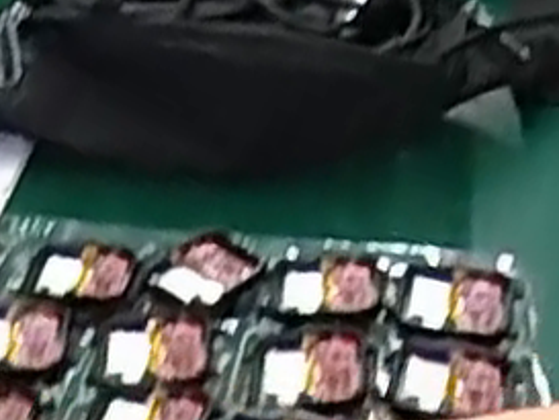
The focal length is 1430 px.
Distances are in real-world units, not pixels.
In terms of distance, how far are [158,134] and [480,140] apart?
0.538ft

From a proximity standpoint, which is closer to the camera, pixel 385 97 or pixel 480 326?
pixel 480 326

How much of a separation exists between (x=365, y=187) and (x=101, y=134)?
132mm

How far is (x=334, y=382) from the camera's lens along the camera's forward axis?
51.7 cm

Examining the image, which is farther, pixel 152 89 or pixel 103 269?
pixel 152 89

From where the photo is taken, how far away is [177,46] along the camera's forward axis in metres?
0.613

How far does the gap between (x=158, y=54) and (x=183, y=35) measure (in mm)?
16

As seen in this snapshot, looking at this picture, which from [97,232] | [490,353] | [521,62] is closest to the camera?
[490,353]

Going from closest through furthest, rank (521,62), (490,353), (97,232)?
1. (490,353)
2. (97,232)
3. (521,62)

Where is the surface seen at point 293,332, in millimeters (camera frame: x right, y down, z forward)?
(5, 46, 531)

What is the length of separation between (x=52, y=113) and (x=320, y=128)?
0.125 metres

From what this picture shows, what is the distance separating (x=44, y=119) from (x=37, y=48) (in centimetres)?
3.4

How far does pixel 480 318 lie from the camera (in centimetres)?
53.7

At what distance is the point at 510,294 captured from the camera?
0.554 m

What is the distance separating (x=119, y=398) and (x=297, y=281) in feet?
0.325

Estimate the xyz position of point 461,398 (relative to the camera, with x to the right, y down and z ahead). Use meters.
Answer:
(0.063, 0.066, 0.501)

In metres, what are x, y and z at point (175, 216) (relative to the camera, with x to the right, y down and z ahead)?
(-0.050, 0.003, 0.686)

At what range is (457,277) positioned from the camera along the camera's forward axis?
0.553 meters

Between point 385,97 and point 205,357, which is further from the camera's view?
point 385,97

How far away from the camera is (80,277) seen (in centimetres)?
57.0

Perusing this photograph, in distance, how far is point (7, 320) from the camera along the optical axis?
54.2 cm

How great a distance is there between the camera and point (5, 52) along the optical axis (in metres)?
0.668

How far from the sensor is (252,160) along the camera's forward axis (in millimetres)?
668
